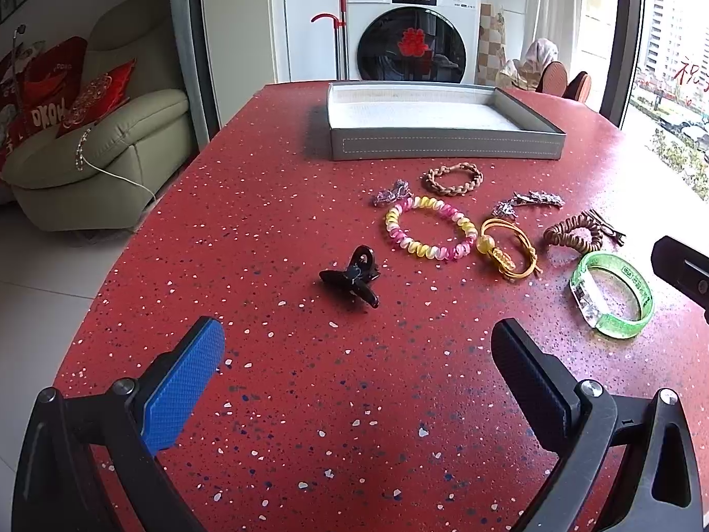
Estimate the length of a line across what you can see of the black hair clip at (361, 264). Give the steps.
Real span: about 2.9 cm
Endpoints: (347, 291), (370, 248)
Span in the image = sqrt((370 - 347)^2 + (291 - 248)^2) = 49 px
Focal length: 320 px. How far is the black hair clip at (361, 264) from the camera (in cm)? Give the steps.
Distance = focal length * real span / span in the image = 320 * 2.9 / 49 = 18.9 cm
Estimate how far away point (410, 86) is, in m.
0.48
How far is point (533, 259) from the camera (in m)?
0.21
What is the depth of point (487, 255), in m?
0.22
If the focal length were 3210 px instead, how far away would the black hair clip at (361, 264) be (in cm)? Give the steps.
Distance = focal length * real span / span in the image = 3210 * 2.9 / 49 = 190.0 cm
